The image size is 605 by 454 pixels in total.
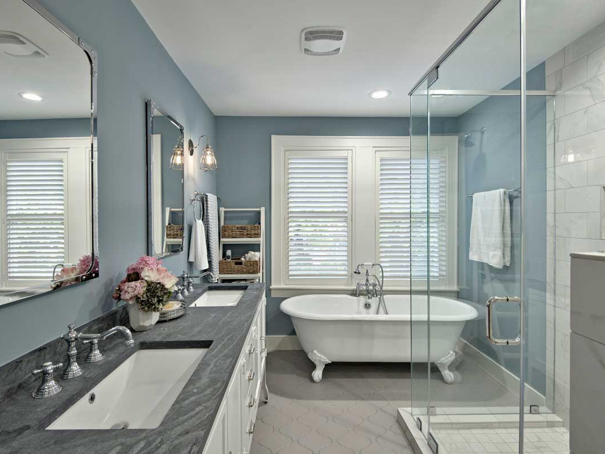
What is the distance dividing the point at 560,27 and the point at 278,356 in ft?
11.2

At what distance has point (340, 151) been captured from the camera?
12.9ft

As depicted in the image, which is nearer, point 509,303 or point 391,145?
point 509,303

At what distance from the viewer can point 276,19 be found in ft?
6.54

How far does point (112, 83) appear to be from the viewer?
5.26 feet

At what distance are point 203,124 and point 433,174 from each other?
220cm

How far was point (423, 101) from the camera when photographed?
227cm

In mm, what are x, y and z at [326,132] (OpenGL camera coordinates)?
(260, 1066, -3954)

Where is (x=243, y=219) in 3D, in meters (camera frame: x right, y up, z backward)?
(-0.66, 0.08, -3.90)

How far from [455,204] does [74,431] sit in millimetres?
1862

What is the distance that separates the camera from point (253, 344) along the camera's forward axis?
6.67 ft

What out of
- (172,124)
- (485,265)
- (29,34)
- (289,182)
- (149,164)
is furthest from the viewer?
(289,182)

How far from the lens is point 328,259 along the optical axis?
3921 millimetres

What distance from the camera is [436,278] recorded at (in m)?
2.13

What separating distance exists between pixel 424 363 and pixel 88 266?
199 centimetres

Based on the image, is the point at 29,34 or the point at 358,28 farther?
the point at 358,28

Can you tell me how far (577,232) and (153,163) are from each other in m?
2.03

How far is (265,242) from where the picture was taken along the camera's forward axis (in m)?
3.91

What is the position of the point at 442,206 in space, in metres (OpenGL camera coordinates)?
(0.80, 0.12, -2.05)

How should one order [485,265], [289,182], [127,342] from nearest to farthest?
[127,342]
[485,265]
[289,182]

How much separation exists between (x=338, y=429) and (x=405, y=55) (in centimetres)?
266

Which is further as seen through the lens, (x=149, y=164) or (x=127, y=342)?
(x=149, y=164)

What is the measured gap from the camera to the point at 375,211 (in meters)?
3.94
